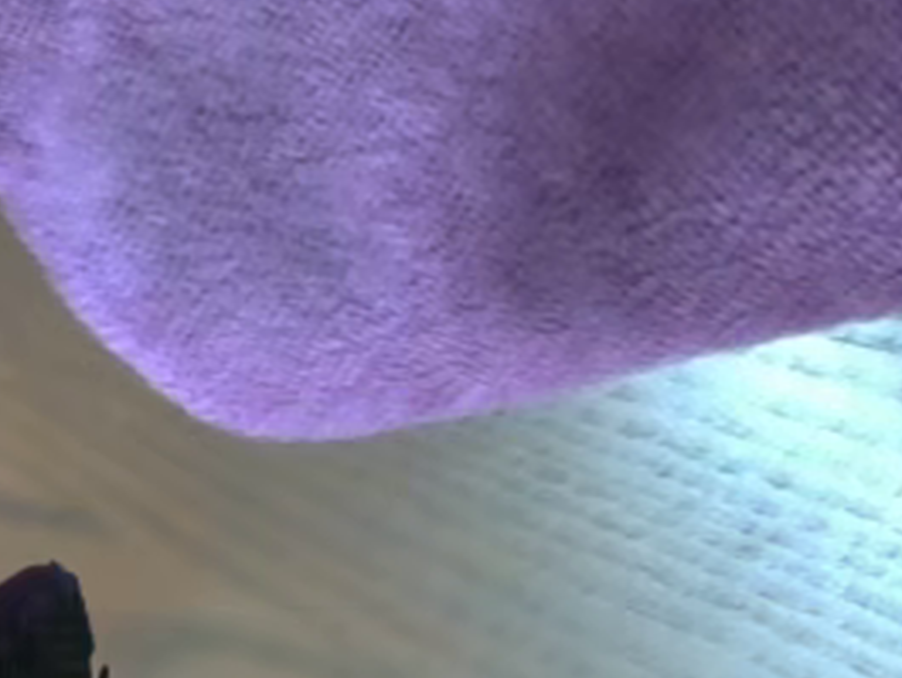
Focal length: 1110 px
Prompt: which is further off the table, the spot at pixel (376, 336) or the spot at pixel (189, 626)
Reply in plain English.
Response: The one that's higher is the spot at pixel (376, 336).

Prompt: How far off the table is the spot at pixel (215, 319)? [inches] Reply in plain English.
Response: Measured up from the table, the spot at pixel (215, 319) is at 0.9 inches.

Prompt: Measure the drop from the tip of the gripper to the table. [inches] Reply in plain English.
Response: To bring its tips level with the table, the hand must descend 1.8 inches.

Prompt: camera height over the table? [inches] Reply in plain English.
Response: The lens's height over the table is 4.1 inches.

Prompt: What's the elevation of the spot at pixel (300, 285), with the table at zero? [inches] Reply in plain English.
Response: Relative to the table, the height of the spot at pixel (300, 285) is 0.8 inches.

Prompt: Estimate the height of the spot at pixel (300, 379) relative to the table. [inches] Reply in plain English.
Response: The spot at pixel (300, 379) is 0.9 inches above the table.

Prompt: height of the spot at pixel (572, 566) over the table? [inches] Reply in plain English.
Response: Relative to the table, the height of the spot at pixel (572, 566) is 0.0 inches.

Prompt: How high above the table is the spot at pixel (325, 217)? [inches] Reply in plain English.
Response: Relative to the table, the height of the spot at pixel (325, 217) is 0.7 inches.

